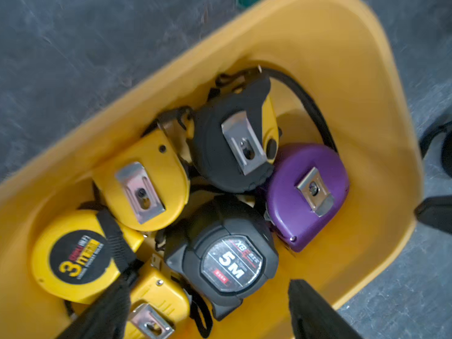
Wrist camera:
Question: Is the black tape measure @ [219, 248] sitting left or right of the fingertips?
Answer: Right

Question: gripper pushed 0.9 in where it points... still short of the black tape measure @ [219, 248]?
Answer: Yep

